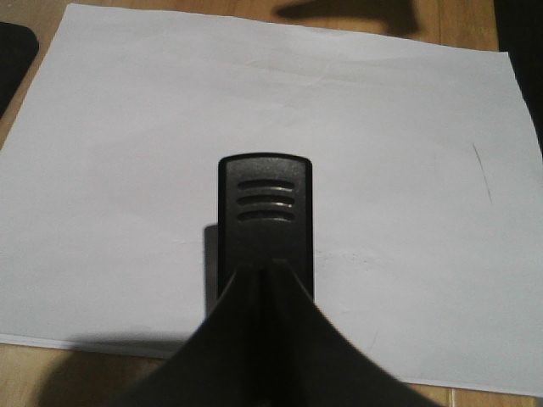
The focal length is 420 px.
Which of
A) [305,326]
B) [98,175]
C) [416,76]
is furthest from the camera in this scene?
[416,76]

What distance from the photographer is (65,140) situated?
0.241 meters

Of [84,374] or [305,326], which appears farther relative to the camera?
[84,374]

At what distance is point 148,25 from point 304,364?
26.6cm

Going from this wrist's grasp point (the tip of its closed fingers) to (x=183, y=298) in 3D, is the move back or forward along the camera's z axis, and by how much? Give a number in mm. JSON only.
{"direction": "forward", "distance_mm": 81}

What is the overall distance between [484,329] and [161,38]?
24.8 centimetres

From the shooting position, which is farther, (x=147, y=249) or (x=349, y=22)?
(x=349, y=22)

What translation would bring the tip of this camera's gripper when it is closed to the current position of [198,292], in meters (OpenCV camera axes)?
(-0.031, 0.022, 0.082)

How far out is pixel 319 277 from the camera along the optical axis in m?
0.207

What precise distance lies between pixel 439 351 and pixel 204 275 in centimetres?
11.5

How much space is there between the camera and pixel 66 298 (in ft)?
0.665

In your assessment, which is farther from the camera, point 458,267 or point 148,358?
point 458,267

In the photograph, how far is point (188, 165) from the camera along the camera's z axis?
0.233 meters

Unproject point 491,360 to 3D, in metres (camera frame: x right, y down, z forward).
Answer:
(0.104, 0.080, 0.192)

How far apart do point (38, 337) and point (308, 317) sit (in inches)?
6.40

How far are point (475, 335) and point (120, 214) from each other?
7.23 inches

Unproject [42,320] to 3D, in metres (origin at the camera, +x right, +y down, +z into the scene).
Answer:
(-0.103, 0.064, 0.199)

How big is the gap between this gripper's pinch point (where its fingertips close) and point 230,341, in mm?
44

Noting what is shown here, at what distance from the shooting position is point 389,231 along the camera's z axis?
218 mm

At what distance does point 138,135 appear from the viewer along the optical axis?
24.2 cm

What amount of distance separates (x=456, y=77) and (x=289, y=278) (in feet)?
0.713

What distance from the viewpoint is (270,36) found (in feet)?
0.911

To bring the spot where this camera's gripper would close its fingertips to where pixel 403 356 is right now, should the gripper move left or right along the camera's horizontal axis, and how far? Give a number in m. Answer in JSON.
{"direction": "right", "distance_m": 0.064}

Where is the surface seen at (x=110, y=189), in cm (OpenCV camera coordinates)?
(-8.2, 0.3, 22.8)

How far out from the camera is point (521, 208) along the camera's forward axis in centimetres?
22.6

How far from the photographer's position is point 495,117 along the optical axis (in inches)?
9.92

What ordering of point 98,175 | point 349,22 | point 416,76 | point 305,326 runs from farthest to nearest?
point 349,22 → point 416,76 → point 98,175 → point 305,326
